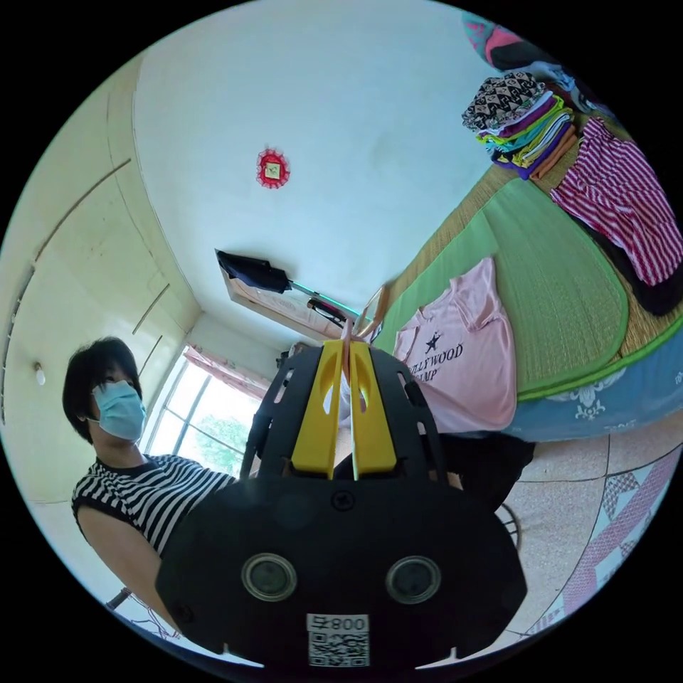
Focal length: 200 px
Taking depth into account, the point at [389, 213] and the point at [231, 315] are 13.7 ft apart.
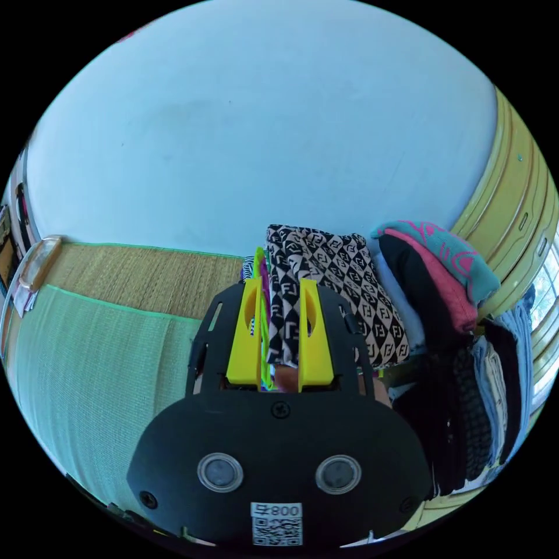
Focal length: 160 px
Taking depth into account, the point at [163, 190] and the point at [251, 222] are 1.4 ft apart.
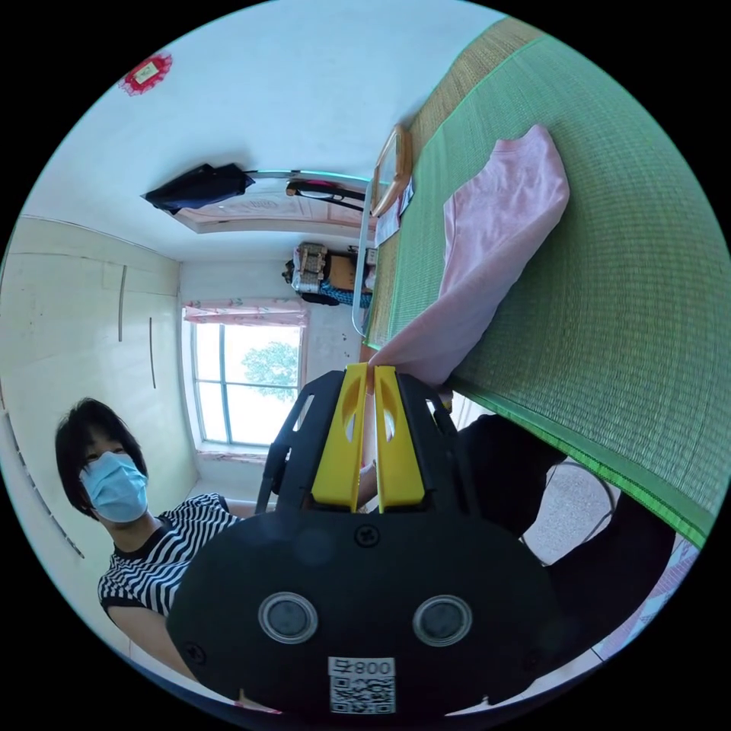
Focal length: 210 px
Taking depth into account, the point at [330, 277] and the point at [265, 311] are 5.3 ft apart.
